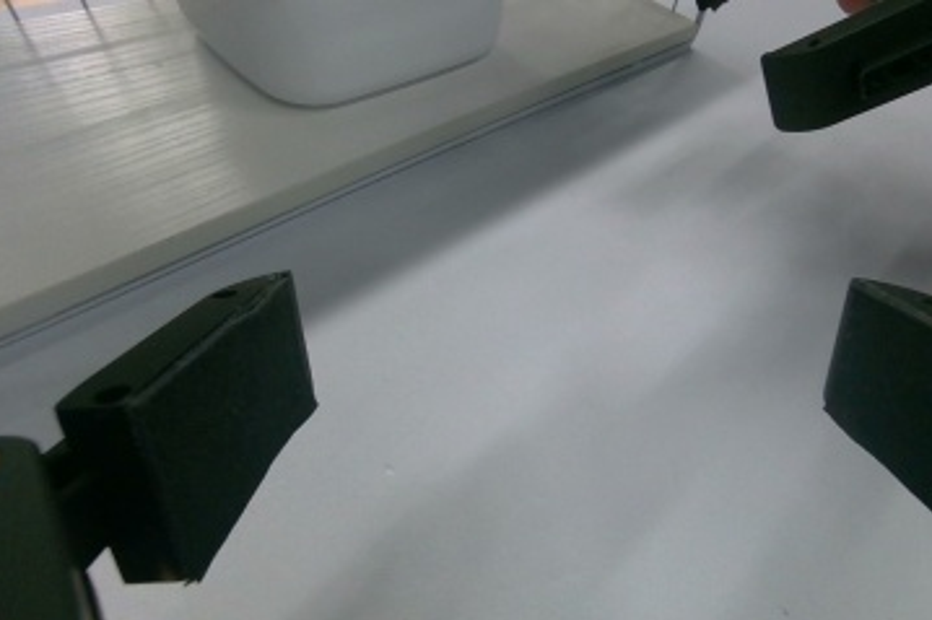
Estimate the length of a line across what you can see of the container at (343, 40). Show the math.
True size ≈ 11.2 cm
Edge pixels: (214, 54), (486, 54)
Apparent size = 486 - 214 = 272 px
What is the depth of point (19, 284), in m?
0.153
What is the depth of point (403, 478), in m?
0.150
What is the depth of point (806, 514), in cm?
15.9
